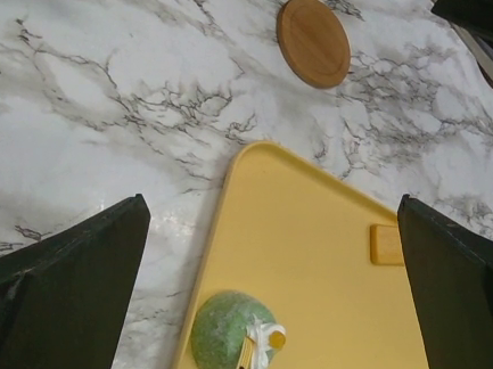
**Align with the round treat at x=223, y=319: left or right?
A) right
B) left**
B

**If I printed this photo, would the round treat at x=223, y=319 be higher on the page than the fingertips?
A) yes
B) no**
B

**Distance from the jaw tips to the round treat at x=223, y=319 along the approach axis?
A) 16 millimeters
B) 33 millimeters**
A

